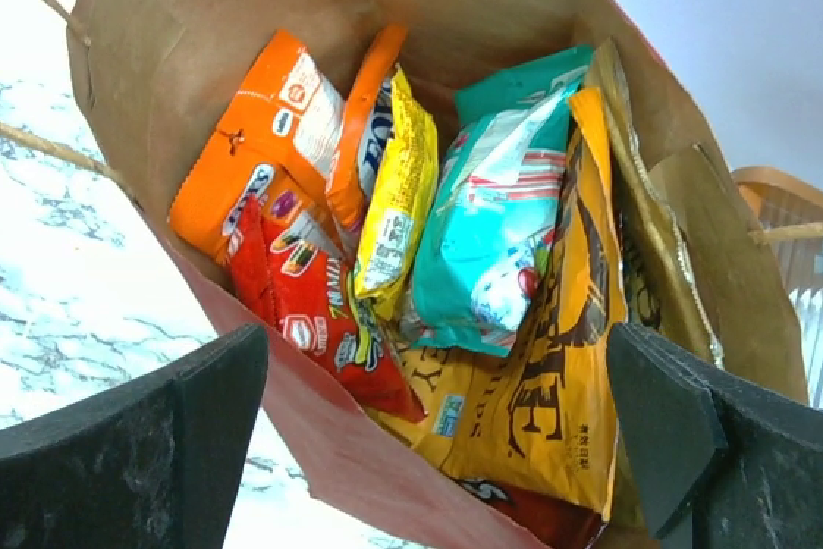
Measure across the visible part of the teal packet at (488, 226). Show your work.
True size ≈ 15.2 cm
Opposite edges: (459, 347), (530, 62)
Apparent size = √((530 - 459)² + (347 - 62)²) = 294 px
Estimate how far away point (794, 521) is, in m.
0.068
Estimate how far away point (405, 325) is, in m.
0.338
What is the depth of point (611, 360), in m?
0.147
